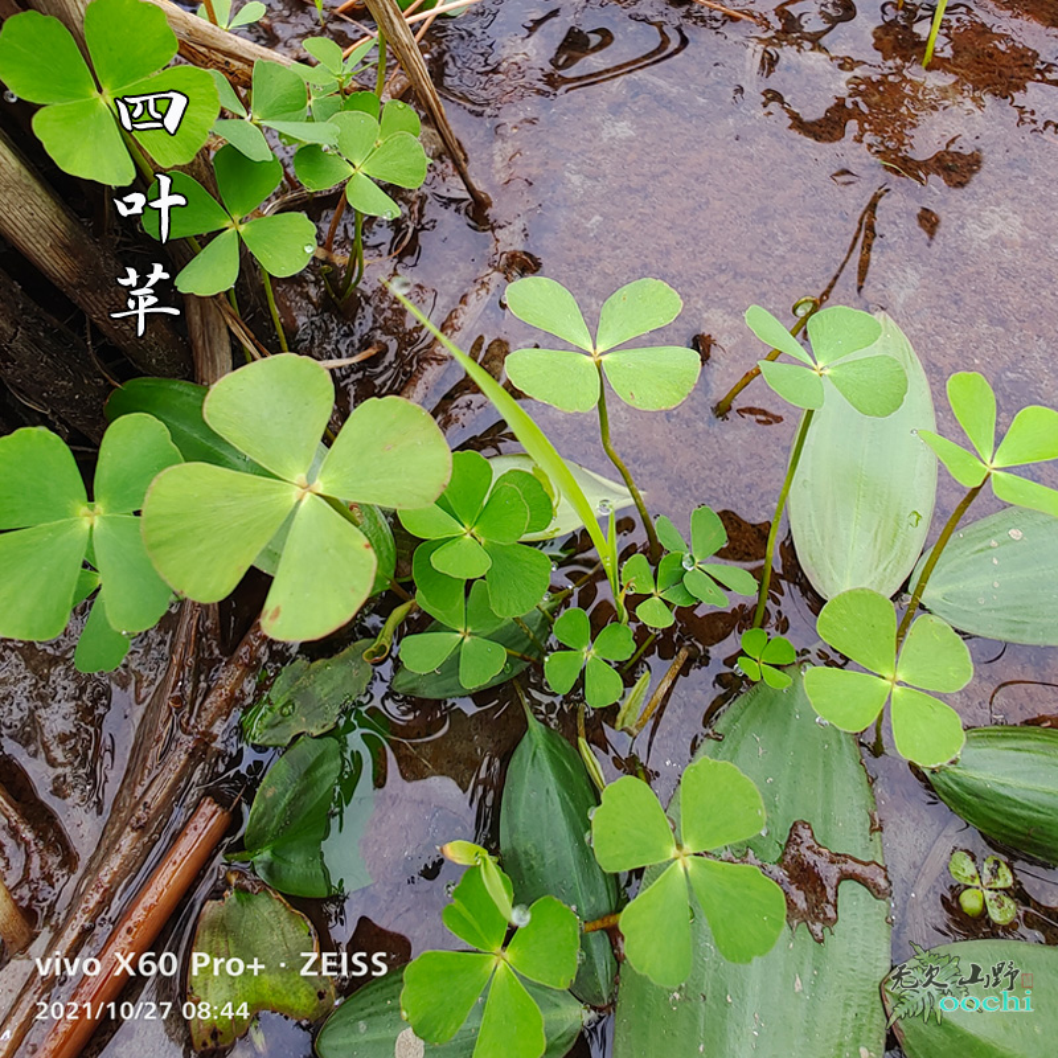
**Question:** So how long's the elongated green leaf seen at column 530, row 441, in mm? Roughly is fine. Leave out the unit.
**Answer:** 58

**Question:** Checking: how far is the clover stem seen at column 779, row 516 from my camera right now, in mm? Roughly is fine. Leave out the unit.
**Answer:** 209

**Question:** If you measured the pale green leaf seen at column 636, row 312 with a tape, what would you get along its longest side, in mm? Roughly is fine. Leave out the unit.
**Answer:** 19

**Question:** how wide the four-leaf clover plant seen at column 291, row 493 is, in mm? Roughly is fine. Leave out the unit.
**Answer:** 43

**Question:** Seen from the camera, which is farther off, the four-leaf clover plant seen at column 291, row 493 or the pale green leaf seen at column 636, row 312?
**Answer:** pale green leaf

